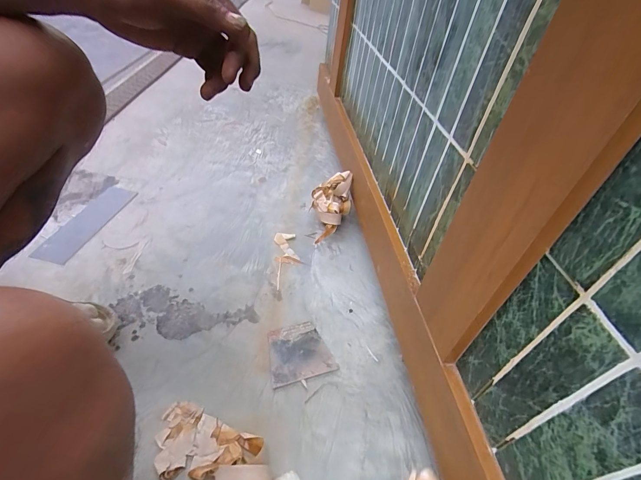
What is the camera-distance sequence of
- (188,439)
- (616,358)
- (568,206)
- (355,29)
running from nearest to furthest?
(616,358), (568,206), (188,439), (355,29)

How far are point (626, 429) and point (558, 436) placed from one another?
0.199ft

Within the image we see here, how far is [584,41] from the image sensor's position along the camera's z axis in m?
0.24

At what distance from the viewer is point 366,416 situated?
50.9 centimetres

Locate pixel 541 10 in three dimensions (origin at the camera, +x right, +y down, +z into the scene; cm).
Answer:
(18.5, -19.2, 27.9)

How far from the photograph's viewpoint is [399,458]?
0.47 metres

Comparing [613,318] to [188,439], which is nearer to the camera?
[613,318]

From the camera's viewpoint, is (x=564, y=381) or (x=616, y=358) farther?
(x=564, y=381)

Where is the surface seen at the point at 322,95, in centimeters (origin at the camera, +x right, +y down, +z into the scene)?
(0.6, -46.8, 108.3)

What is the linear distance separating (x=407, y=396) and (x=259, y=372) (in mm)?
242

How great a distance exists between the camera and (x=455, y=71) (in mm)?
399

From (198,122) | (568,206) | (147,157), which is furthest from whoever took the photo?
(198,122)

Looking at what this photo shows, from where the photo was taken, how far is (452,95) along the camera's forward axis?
1.335 ft

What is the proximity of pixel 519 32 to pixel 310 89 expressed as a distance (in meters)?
1.18

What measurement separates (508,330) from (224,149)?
91.4 cm

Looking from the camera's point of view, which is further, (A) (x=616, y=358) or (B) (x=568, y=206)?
(B) (x=568, y=206)

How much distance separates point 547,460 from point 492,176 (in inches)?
9.87

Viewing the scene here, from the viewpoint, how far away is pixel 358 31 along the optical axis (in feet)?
2.56

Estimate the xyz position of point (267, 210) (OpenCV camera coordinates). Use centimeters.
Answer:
(-13.2, -7.4, 82.9)

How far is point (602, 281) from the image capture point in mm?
229

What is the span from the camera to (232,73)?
0.956 feet

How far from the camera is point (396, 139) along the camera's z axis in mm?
580

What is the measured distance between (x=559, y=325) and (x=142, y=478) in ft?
1.62
